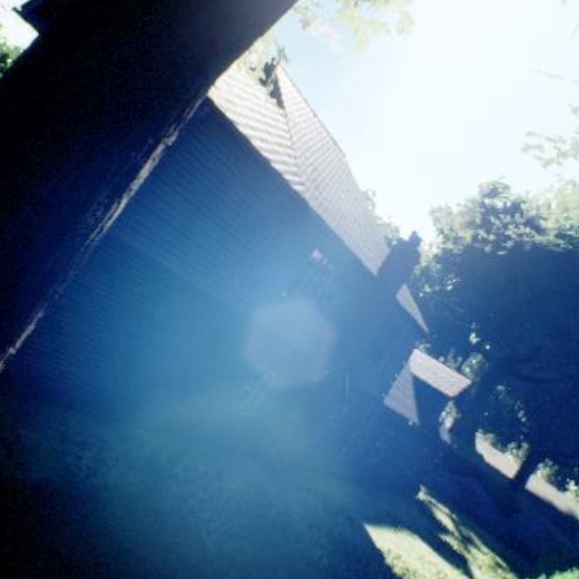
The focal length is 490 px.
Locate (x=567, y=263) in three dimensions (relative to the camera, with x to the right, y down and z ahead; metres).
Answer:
(26.17, -2.51, 44.41)

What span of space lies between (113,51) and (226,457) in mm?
13852

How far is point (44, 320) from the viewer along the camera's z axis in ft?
33.5

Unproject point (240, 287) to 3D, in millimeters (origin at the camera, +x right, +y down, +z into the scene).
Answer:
(-1258, -84, 13250)

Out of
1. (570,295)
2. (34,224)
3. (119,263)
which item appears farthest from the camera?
(570,295)

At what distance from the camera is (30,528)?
289 inches

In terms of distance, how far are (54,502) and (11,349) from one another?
7837mm

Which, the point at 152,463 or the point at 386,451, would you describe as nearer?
the point at 152,463

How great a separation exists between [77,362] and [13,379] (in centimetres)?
120

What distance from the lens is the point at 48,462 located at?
8.87 metres

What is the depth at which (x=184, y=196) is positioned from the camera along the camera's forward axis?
11.0 metres

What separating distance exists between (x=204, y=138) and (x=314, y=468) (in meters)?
13.8

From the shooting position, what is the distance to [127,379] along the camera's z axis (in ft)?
39.7

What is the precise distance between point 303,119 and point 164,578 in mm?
13807

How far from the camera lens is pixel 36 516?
301 inches

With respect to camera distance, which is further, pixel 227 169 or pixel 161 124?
pixel 227 169

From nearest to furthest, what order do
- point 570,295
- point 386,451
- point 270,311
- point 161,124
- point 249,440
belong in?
point 161,124 < point 270,311 < point 249,440 < point 386,451 < point 570,295

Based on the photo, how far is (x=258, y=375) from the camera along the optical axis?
15.7 meters

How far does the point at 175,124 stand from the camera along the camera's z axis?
4.84 feet

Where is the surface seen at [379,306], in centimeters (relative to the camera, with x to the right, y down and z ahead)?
(315, 55, 1702)

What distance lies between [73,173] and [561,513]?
80.1 meters

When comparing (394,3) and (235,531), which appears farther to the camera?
(235,531)

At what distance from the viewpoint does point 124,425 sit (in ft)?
39.5
